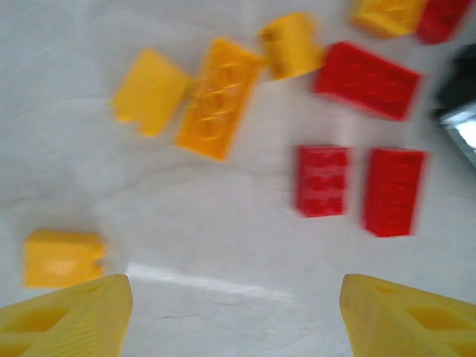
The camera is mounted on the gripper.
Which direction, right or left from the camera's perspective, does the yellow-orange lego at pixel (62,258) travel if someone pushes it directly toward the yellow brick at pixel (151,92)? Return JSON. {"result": "right"}
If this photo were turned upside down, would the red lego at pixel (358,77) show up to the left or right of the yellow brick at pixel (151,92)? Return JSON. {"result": "left"}
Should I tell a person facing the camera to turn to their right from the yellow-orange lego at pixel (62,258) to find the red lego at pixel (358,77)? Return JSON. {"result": "no"}
